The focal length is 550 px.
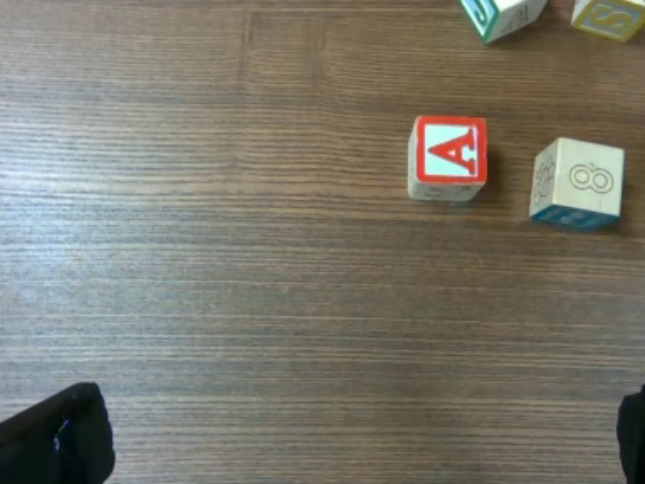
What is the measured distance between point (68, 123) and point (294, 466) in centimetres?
18.6

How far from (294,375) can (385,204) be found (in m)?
0.086

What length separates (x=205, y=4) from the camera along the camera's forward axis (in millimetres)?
271

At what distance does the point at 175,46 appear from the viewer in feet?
0.877

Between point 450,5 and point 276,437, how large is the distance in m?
0.220

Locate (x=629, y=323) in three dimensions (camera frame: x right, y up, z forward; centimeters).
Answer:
(13.9, -3.7, 23.5)

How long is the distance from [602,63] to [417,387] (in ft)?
0.598

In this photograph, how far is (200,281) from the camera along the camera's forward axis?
0.248 m

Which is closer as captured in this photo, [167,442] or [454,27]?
[167,442]

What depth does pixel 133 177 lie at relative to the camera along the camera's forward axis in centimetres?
25.7

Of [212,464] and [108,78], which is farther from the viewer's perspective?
[108,78]

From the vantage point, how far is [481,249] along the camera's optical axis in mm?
244

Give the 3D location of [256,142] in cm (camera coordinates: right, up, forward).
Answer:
(-3.0, 4.7, 25.7)

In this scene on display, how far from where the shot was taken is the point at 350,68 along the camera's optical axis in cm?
26.1

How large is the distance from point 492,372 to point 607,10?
176 mm

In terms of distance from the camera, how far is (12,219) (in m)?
0.257

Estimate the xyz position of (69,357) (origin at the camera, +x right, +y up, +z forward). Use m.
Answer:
(-0.107, -0.049, 0.245)

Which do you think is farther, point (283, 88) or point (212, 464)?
point (283, 88)

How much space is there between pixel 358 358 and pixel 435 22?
16.7cm

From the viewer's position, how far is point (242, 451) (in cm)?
23.5

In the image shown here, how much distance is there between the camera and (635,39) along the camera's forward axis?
0.845 feet
